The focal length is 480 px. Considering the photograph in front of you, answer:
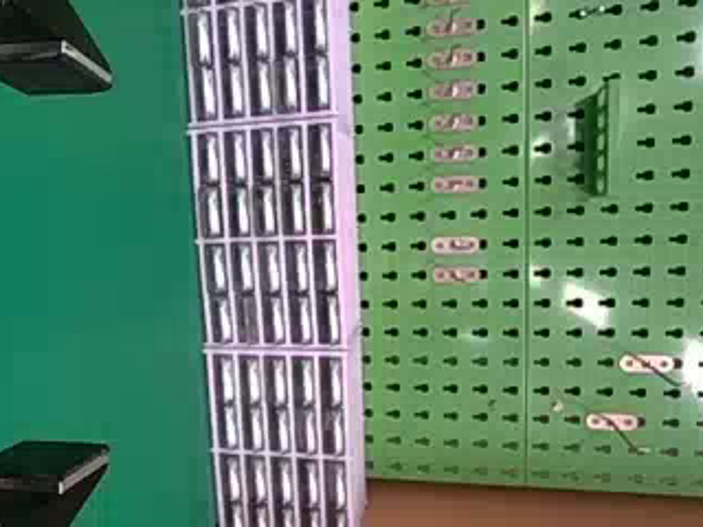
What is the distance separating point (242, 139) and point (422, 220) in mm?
320

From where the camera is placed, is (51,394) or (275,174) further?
(275,174)

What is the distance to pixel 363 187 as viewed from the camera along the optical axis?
0.813 meters

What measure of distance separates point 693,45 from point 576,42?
0.162 m

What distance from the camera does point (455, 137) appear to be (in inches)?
30.63

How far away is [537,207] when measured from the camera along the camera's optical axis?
769mm

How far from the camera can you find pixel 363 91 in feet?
2.610

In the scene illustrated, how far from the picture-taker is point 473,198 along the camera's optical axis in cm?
78.4

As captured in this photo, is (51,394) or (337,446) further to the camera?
(337,446)

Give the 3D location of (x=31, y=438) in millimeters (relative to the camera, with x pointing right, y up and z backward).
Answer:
(-290, -159, -417)

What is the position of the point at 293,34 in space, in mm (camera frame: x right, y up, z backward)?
(-81, 316, -652)

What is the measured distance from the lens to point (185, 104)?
0.689m

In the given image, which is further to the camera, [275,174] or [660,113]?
[660,113]

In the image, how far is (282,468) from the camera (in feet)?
2.440

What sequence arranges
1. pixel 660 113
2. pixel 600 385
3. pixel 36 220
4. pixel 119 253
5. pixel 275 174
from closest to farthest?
pixel 36 220, pixel 119 253, pixel 275 174, pixel 660 113, pixel 600 385

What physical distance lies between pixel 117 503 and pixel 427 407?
19.85 inches

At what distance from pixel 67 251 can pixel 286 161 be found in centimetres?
31.4

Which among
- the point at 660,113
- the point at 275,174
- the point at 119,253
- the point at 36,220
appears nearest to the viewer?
the point at 36,220

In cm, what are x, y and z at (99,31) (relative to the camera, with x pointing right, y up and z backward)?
(-27.4, 25.3, -50.7)

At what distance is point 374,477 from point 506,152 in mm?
629

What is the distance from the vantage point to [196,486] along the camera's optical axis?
70.6cm

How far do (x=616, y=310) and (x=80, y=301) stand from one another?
0.759 m

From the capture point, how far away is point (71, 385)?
46.6 centimetres
